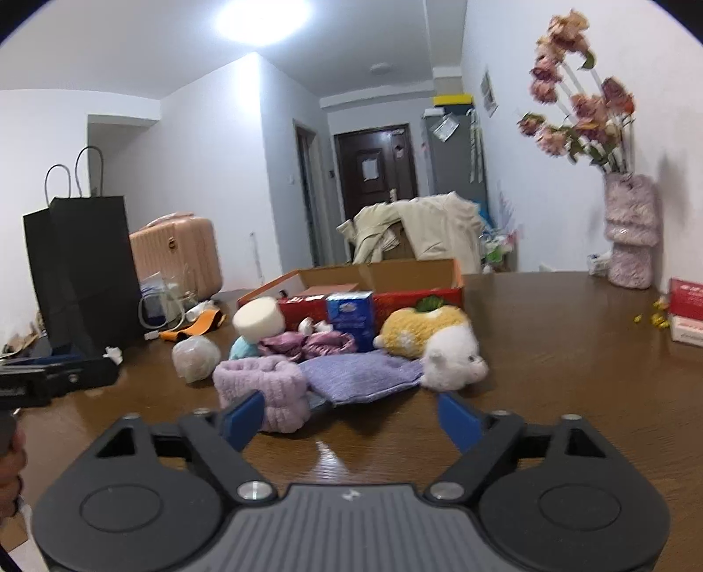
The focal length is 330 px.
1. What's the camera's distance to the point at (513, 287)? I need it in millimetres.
609 millimetres
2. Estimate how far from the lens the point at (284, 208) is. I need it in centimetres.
316.6 centimetres
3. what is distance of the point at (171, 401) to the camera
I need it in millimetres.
350 millimetres
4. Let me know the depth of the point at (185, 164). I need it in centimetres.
287.7 centimetres
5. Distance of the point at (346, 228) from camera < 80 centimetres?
No
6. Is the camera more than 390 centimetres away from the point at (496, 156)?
No
